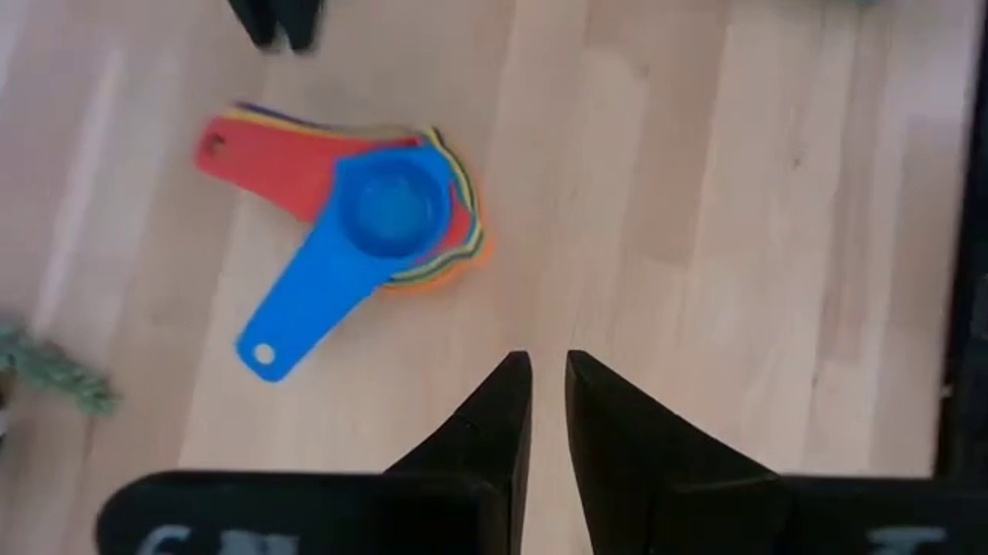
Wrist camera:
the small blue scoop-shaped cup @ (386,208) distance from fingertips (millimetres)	155
